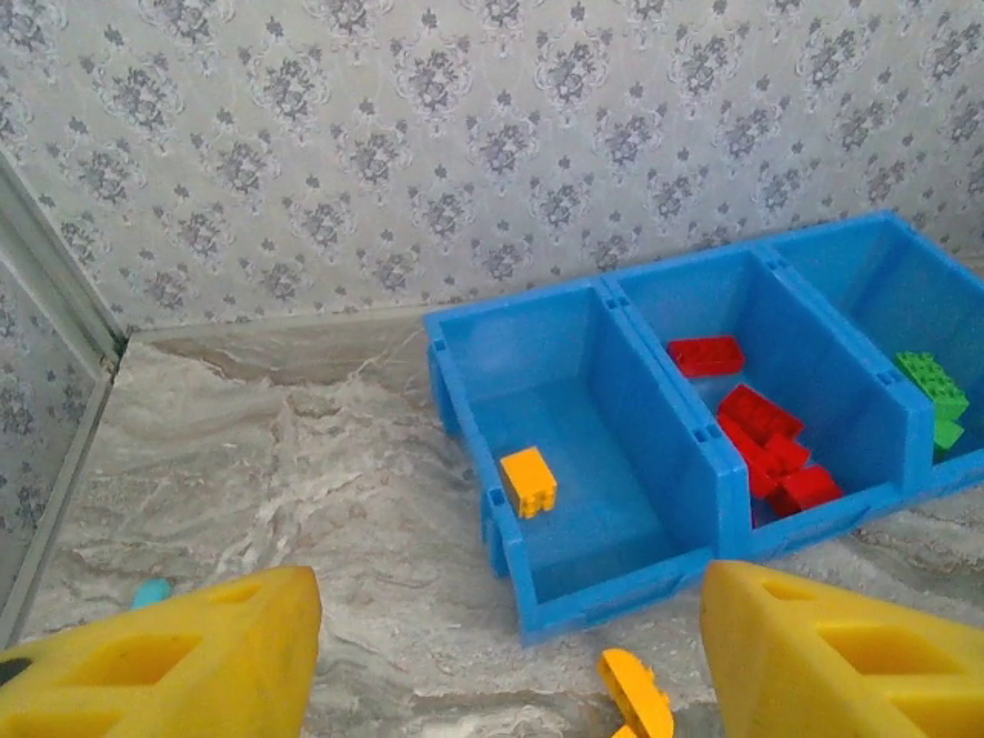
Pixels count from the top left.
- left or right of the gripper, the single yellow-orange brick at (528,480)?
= right
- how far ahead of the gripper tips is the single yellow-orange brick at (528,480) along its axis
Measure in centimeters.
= 31.5
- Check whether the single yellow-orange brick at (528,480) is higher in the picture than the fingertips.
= yes
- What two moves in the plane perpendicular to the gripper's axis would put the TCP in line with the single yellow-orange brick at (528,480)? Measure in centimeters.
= 1.7 right, 20.6 down
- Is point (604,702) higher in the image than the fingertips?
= no
